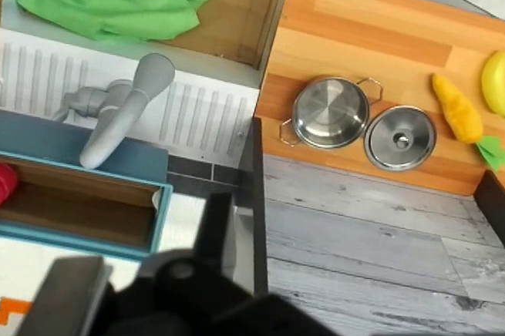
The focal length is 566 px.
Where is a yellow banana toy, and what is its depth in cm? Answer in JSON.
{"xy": [497, 85], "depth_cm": 74.3}
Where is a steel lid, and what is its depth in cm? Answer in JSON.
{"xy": [399, 137], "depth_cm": 77.9}
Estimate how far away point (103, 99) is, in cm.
66.9
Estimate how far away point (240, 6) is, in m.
0.778
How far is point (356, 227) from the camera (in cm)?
67.7
